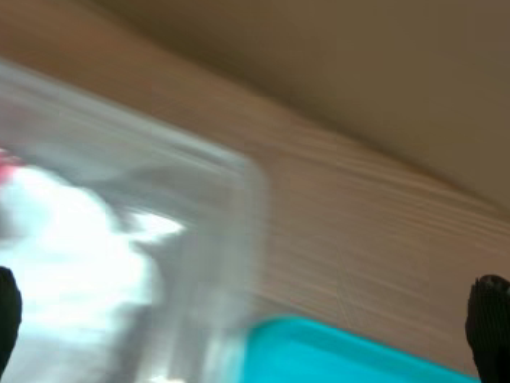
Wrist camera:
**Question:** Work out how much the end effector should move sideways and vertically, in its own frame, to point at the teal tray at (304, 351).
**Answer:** 4.2 centimeters right and 21.8 centimeters down

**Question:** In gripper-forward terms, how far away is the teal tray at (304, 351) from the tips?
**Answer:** 15.8 centimeters

